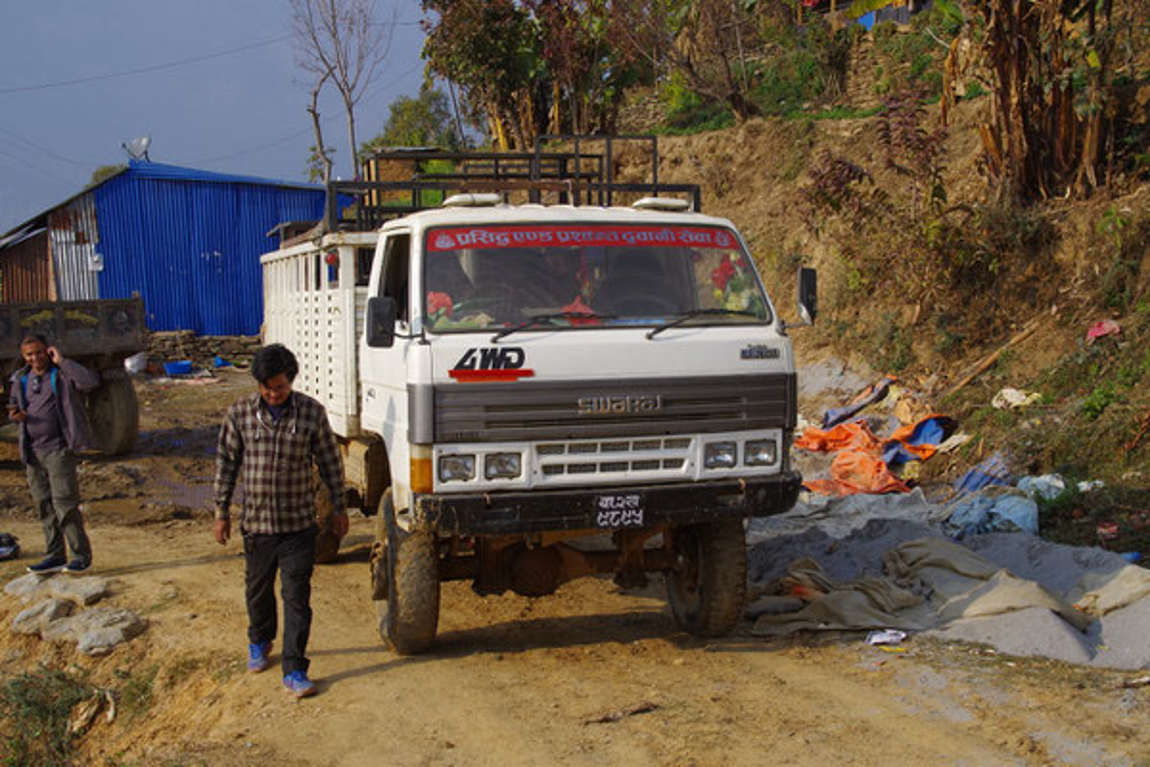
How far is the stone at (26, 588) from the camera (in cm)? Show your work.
Edges: (6, 596), (46, 579)
True size ≈ 30.8 cm
Size in pixels = √((46 - 6)² + (596 - 579)²) = 43 px
Focal length ≈ 1030 px
Depth = focal length · true size / size in pixels = 1030 · 30.8 / 43 = 737.8 cm
